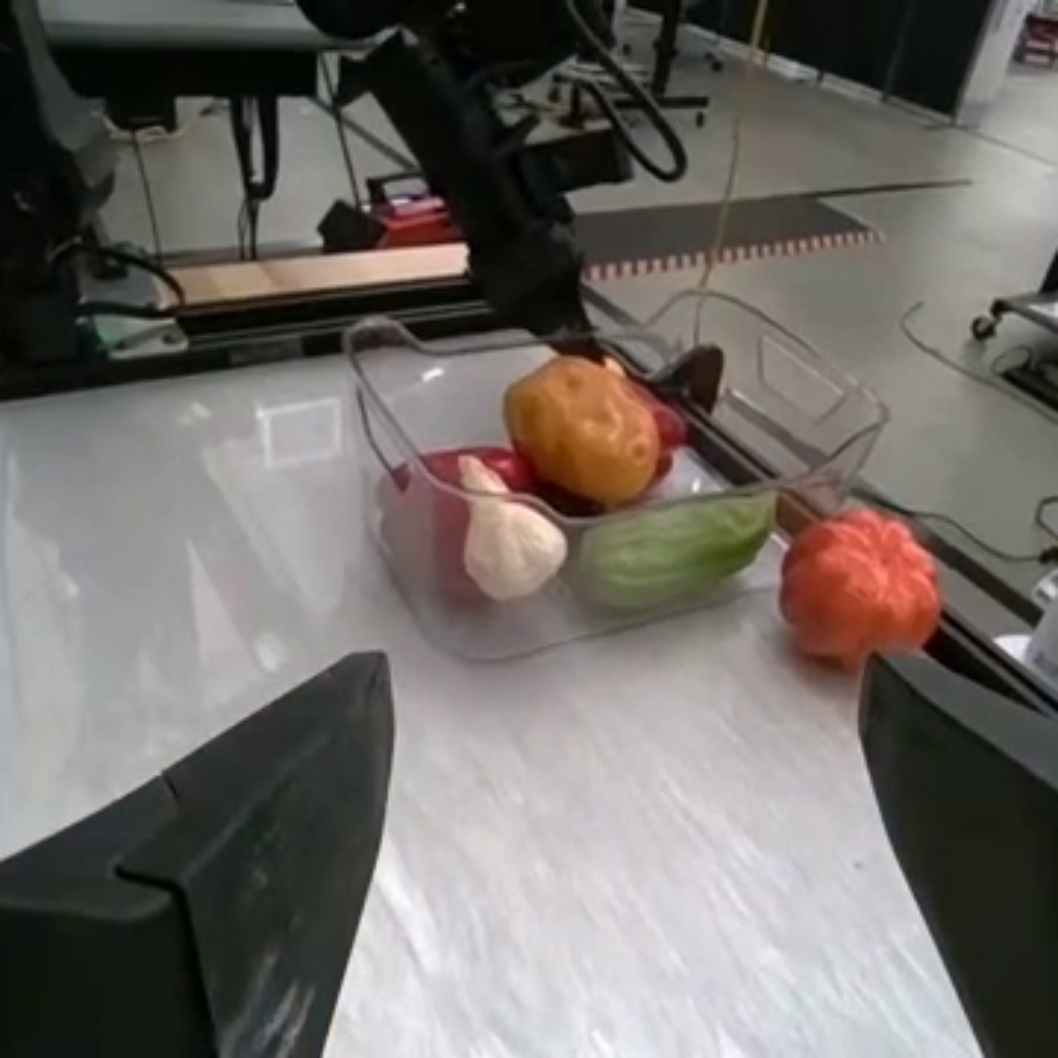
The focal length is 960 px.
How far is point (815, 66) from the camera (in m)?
6.254
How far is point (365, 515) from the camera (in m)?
0.556
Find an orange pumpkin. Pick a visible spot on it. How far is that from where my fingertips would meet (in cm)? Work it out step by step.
Where the fingertips would meet: at (631, 698), depth ≈ 10.9 cm
Orange pumpkin: at (859, 598), depth ≈ 46.7 cm
Ahead = object depth − fingertip depth = 46.7 − 10.9 = 35.8 cm
Right of the fingertips ≈ 14.7 cm
Down from the fingertips ≈ 1.2 cm
Total distance = √(ahead² + right² + down²) = √(35.8² + 14.7² + 1.2²) = 38.7 cm
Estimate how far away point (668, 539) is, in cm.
47.4
